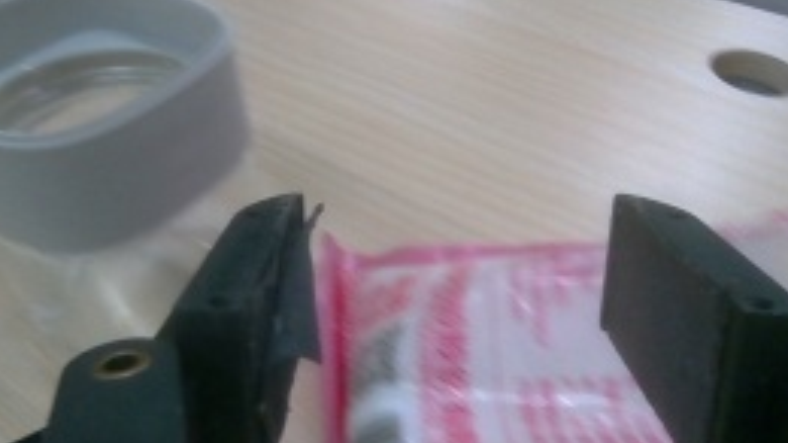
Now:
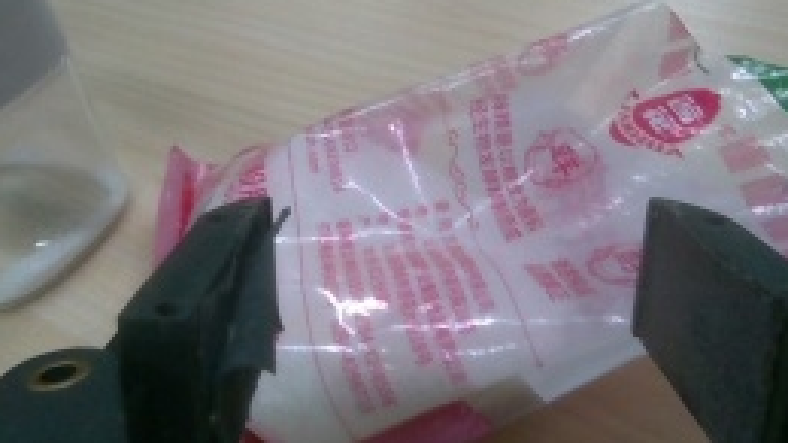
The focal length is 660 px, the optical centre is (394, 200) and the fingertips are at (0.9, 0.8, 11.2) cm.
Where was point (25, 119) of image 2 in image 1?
[204, 209]
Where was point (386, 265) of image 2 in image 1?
out of view
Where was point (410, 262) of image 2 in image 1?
out of view
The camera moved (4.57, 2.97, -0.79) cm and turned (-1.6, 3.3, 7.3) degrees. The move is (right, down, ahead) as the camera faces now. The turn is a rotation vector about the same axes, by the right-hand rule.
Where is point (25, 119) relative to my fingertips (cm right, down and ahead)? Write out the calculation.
Match in image 1: (204, 209)
Lens distortion: small
Without the rotation = (204, 209) rotated by (1.6, -3.3, -7.3) degrees = (164, 218)
Parallax in x = 164 − 25 = 139 px
Pixels from centre = 164 − 394 = -230 px
Depth = (focal length × move right − pixels from centre × move ahead) / parallax = (660 × 4.57 − (-230) × (-0.79)) / 139 = (3016.2 − 181.7) / 139 = 2834.5 / 139 = 20.4 cm
Right of the camera = (x − centre x) × depth / focal length = (25 − 394) × 20.4 / 660 = -11.4 cm
Down from the camera = (y − centre y) × depth / focal length = (119 − 200) × 20.4 / 660 = -2.5 cm
From the fingertips = (right, down, depth) − fingertips = (-11.4, -2.5, 20.4) − (0.9, 0.8, 11.2) = (-12.3, -3.3, 9.2) cm
If I closed now, would that point be between the fingertips? no
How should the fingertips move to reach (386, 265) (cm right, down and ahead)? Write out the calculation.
Match in image 1: out of view, so can't triangulate
Depth by eye ≈ 15.6 cm
Right of the camera = (x − centre x) × depth / focal length = (386 − 394) × 15.6 / 660 = -0.2 cm
Down from the camera = (y − centre y) × depth / focal length = (265 − 200) × 15.6 / 660 = 1.5 cm
From the fingertips = (right, down, depth) − fingertips = (-0.2, 1.5, 15.6) − (0.9, 0.8, 11.2) = (-1.1, 0.7, 4.4) cm
If I closed now, would that point be between the fingertips? no
